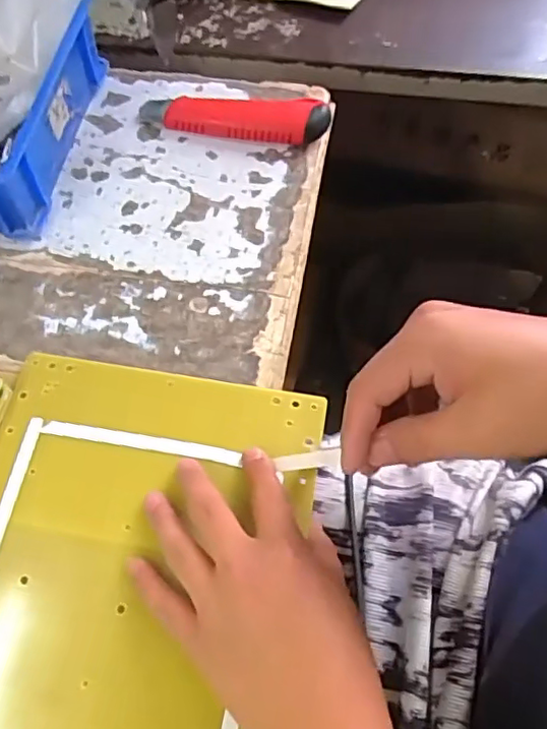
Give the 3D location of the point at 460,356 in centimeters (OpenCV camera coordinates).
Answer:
(7.7, -0.3, 26.0)

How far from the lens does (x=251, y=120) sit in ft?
1.537

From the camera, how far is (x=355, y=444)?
284 mm

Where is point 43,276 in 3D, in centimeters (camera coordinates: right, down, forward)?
(-16.2, -6.2, 42.2)

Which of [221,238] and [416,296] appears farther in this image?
[416,296]

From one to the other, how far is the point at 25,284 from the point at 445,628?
1.215 ft

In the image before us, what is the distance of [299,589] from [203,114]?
35.8 cm

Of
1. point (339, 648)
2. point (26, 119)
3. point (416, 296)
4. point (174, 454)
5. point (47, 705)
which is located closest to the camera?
point (339, 648)

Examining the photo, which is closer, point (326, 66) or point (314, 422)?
point (314, 422)

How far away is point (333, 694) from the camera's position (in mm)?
265

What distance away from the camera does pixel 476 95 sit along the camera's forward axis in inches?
21.07

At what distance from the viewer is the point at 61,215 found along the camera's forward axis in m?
0.447

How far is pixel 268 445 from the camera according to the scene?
1.198 ft

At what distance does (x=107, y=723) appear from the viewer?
297mm

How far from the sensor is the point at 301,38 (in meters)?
0.541

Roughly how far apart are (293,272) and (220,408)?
114 millimetres

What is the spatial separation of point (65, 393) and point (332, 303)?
75.7 centimetres

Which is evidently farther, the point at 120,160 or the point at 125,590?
the point at 120,160

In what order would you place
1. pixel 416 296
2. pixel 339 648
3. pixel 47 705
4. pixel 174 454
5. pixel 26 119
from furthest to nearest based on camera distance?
pixel 416 296, pixel 26 119, pixel 174 454, pixel 47 705, pixel 339 648

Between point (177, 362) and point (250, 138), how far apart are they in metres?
0.195

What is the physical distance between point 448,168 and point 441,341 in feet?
2.200

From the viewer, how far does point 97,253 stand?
0.432m

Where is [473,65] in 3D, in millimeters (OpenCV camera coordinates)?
(162, -244, 520)
